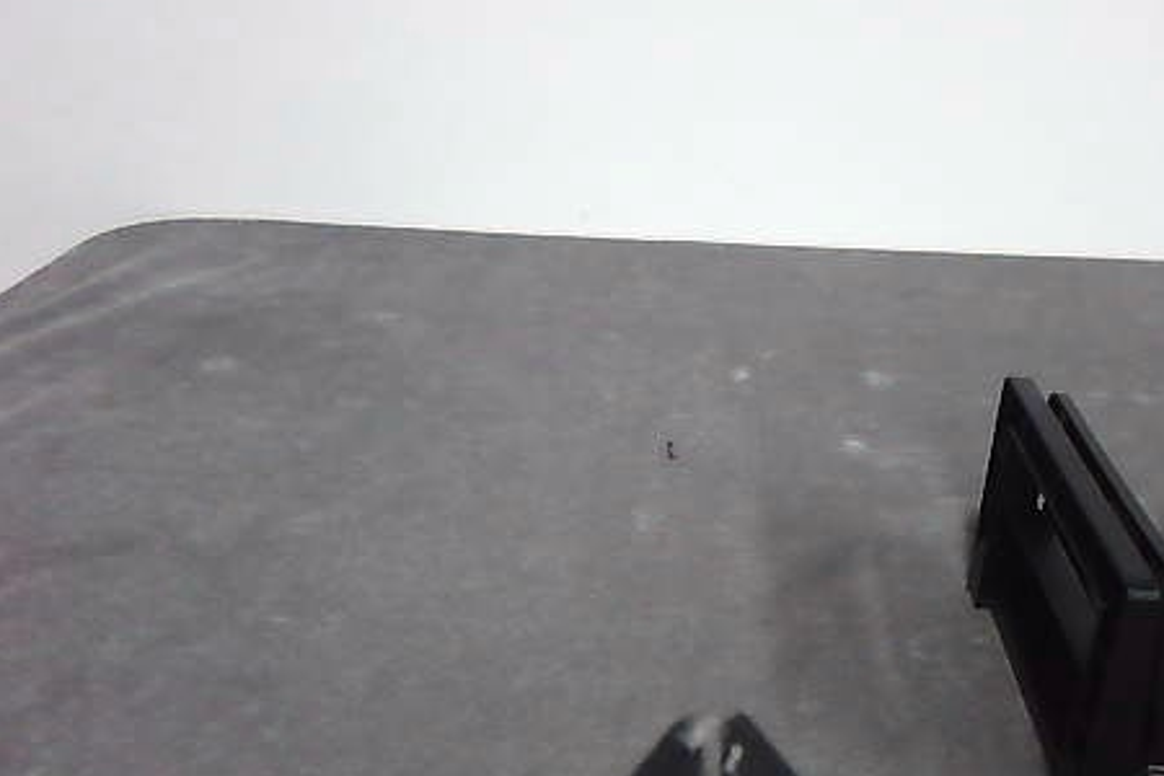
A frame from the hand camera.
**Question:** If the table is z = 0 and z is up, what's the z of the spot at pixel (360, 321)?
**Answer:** Its height is 0.0 inches.

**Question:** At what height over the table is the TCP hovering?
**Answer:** The tips are 5.4 inches up.

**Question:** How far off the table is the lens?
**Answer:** The camera is at 8.8 inches.

